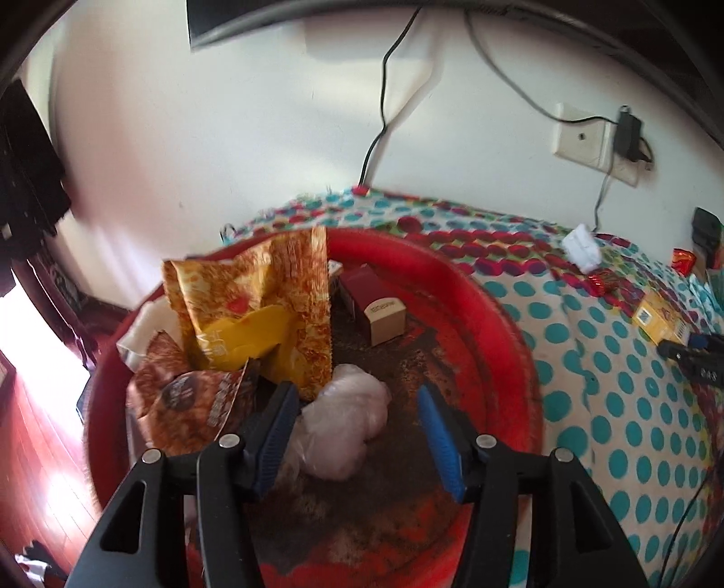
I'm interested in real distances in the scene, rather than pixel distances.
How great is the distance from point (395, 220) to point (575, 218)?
309 mm

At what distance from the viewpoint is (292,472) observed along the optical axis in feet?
0.46

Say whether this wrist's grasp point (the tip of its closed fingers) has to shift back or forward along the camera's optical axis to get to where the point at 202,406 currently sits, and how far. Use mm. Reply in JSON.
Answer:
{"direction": "back", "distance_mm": 29}

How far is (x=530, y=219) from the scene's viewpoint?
356 millimetres

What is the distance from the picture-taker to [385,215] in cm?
36.4

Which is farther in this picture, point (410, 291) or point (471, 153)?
point (471, 153)

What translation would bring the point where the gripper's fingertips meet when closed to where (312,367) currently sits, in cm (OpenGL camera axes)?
(-2.9, -0.2, -4.7)

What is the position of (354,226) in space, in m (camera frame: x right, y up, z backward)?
(-0.003, 0.109, -0.344)

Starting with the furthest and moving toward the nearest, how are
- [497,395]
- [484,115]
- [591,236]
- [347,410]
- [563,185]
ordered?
[563,185], [484,115], [591,236], [497,395], [347,410]

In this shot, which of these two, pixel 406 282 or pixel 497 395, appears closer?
pixel 497 395

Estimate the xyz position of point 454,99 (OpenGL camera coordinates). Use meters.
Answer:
(0.132, 0.288, -0.280)

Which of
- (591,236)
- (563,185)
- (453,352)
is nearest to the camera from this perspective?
(453,352)

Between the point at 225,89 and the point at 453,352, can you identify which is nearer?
the point at 453,352

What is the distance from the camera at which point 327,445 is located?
0.13 meters

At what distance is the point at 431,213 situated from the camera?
1.175ft

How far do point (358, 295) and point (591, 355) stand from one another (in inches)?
8.53

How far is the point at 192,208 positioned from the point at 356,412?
61.2 centimetres

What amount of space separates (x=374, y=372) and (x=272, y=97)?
432 mm

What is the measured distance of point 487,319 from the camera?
185 mm

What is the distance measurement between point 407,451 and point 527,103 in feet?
1.41

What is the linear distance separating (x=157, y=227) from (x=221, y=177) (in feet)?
1.03

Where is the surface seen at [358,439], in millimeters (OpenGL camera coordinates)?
(1, -68, -138)

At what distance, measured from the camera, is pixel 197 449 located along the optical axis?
0.09m

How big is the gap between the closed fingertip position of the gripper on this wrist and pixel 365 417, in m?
0.03

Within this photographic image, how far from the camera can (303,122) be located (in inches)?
14.02

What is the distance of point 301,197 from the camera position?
1.412 feet

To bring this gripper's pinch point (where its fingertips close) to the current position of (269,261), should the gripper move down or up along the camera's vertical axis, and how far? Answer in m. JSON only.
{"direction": "up", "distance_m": 0.066}
